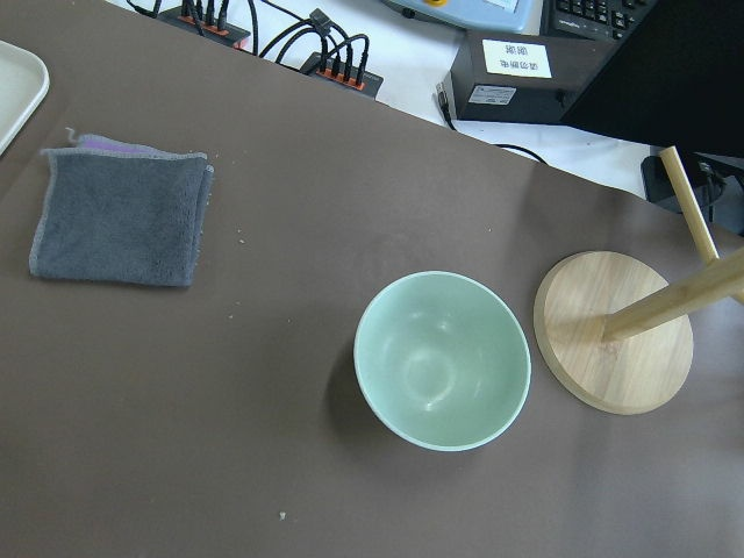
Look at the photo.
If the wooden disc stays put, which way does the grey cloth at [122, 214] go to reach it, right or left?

right

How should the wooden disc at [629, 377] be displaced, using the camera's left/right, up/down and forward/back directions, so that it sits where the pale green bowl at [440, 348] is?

left 6.6 inches / up 1.1 inches / back 0.8 inches

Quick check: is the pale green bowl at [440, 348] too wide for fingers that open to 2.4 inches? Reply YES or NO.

YES

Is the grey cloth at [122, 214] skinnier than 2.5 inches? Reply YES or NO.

NO

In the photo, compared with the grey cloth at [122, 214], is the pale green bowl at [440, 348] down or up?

down

